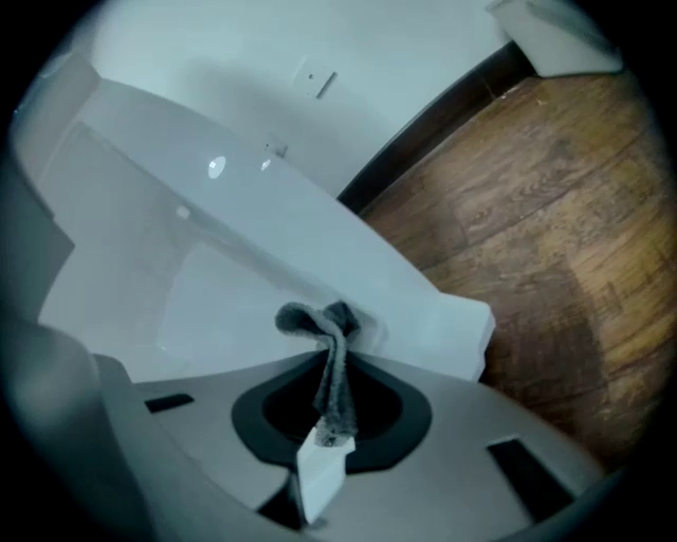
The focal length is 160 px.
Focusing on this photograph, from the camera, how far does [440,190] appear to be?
253mm

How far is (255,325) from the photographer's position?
0.211m

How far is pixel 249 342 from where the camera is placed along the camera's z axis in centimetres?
20.8

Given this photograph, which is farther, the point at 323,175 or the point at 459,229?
the point at 323,175

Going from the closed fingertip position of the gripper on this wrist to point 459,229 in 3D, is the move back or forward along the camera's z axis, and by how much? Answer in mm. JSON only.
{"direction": "forward", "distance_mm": 78}

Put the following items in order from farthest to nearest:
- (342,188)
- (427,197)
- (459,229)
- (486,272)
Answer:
(342,188)
(427,197)
(459,229)
(486,272)

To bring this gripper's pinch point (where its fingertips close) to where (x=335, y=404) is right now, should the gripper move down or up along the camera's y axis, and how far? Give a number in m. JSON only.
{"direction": "down", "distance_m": 0.032}

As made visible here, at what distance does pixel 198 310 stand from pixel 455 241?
1.201 ft

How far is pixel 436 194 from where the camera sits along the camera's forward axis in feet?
0.848

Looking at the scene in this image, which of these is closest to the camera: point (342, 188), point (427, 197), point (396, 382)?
point (396, 382)

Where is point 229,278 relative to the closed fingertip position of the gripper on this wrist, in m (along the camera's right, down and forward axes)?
(-0.148, -0.039, 0.092)

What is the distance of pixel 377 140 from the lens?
379 millimetres

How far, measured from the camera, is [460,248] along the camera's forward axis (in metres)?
0.173

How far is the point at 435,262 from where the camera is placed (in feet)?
0.656

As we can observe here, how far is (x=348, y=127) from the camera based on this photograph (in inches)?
14.42

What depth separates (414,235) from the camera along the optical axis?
0.869ft

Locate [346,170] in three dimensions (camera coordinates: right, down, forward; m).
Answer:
(0.024, -0.325, 0.479)

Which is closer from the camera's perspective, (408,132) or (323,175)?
(408,132)

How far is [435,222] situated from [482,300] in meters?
0.151

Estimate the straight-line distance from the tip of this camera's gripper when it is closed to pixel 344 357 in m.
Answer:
0.017

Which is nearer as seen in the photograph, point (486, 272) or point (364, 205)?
point (486, 272)

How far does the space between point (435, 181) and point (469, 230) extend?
17.2 centimetres

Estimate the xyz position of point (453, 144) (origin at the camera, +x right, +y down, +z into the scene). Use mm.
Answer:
(270, -295, 272)

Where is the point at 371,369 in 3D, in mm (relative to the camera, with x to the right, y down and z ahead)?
(17, 53, 75)

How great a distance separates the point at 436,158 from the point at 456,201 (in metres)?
0.205

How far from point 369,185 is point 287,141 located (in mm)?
311

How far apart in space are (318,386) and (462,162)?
397 millimetres
